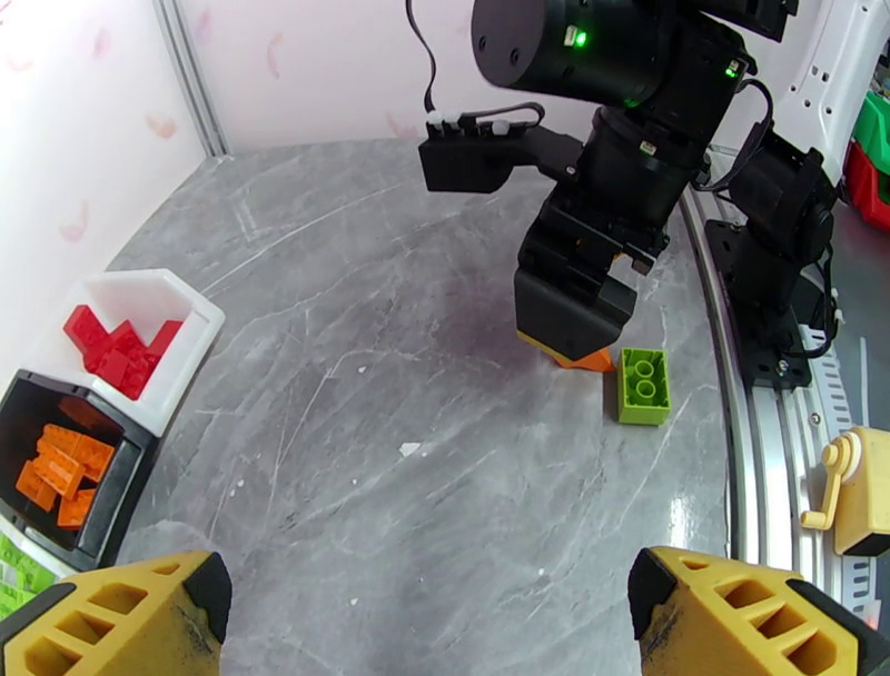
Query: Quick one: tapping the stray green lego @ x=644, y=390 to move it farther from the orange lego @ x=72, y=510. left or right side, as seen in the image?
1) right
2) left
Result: 2)
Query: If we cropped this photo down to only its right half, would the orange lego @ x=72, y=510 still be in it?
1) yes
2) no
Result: 2)
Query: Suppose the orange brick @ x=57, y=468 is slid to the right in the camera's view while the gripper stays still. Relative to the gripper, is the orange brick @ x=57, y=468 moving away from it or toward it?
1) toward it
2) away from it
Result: 1)
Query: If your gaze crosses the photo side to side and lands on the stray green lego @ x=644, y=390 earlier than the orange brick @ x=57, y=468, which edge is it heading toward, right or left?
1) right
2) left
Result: 2)
